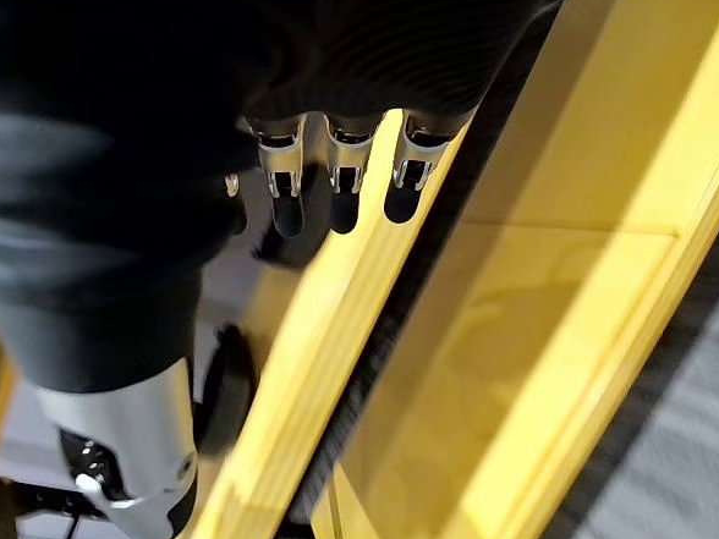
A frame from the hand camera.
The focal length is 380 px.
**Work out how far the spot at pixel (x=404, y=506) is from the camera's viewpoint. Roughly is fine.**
61 cm from the camera.

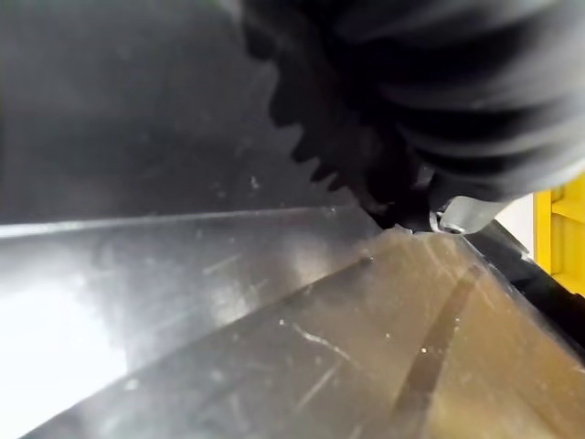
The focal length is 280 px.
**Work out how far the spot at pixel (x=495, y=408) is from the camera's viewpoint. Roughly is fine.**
11 cm from the camera.

